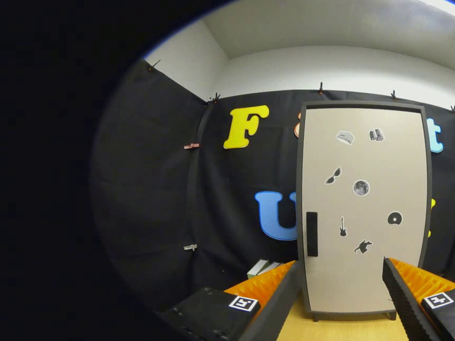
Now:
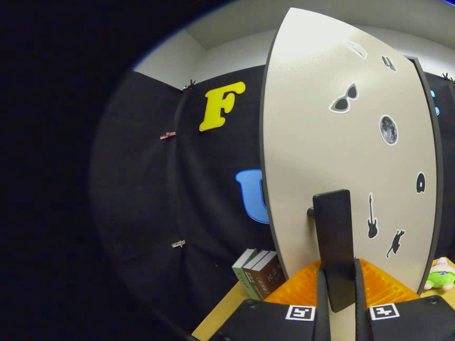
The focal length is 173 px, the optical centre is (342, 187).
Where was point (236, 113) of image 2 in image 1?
[260, 137]
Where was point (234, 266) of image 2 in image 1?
[249, 273]
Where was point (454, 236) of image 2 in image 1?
[448, 260]
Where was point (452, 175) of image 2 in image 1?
[449, 206]
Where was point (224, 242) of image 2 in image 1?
[236, 252]
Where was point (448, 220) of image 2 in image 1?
[442, 246]
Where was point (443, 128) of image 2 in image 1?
[442, 164]
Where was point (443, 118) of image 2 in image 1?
[445, 153]
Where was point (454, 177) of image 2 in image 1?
[451, 208]
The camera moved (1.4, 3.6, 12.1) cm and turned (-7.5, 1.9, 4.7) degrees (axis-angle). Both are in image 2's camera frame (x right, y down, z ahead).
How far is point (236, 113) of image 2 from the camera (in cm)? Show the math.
Same point in image 1: (260, 137)
Lens distortion: too large to triangulate
Estimated depth ≈ 65.4 cm
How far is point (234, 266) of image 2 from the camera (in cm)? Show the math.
Same point in image 1: (249, 273)
Lens distortion: too large to triangulate
Estimated depth ≈ 43.6 cm
